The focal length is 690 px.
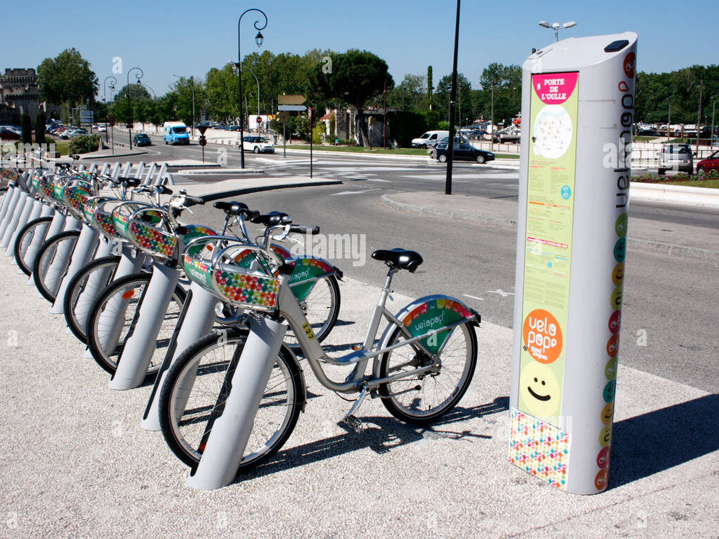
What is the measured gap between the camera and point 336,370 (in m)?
4.29

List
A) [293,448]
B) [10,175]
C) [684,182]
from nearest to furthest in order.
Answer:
[293,448] < [10,175] < [684,182]

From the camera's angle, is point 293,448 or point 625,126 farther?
point 293,448

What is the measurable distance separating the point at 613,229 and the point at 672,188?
20.0m

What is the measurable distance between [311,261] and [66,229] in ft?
9.23

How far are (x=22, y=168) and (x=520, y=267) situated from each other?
28.7ft

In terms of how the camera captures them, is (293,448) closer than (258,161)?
Yes

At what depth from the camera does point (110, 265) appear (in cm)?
514

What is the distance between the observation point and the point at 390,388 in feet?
13.5

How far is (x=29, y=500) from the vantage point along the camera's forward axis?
3.23 meters

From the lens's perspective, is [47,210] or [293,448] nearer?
[293,448]

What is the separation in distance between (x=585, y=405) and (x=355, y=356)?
49.3 inches

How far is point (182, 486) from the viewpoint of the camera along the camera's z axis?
134 inches

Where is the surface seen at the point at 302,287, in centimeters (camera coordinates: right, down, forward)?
(-42, 13, 506)

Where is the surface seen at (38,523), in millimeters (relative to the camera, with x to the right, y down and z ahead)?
(-1454, 1152, 3030)

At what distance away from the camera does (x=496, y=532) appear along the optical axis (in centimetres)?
307

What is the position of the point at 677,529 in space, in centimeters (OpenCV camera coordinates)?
(142, 116, 311)

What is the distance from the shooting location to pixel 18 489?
3.33m

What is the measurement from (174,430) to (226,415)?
28cm

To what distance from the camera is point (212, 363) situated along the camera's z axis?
366 cm

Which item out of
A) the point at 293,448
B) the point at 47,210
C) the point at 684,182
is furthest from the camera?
the point at 684,182

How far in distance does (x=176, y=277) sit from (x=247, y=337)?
1306mm

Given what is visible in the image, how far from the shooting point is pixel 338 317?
21.5 feet
